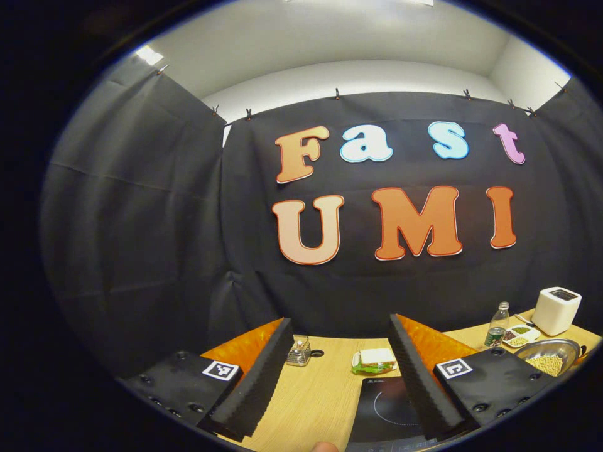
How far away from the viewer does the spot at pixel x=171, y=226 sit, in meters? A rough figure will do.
0.61 meters
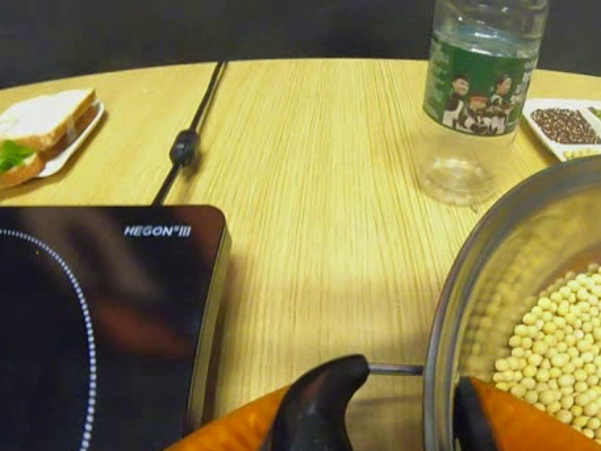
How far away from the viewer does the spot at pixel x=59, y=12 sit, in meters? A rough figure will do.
0.45 meters
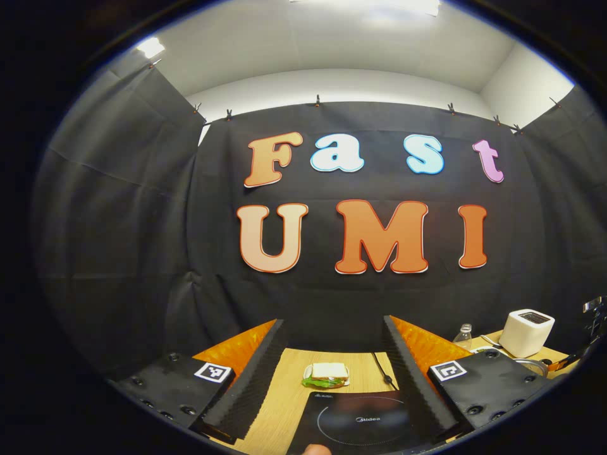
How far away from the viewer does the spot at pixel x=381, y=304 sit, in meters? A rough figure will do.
0.66 meters
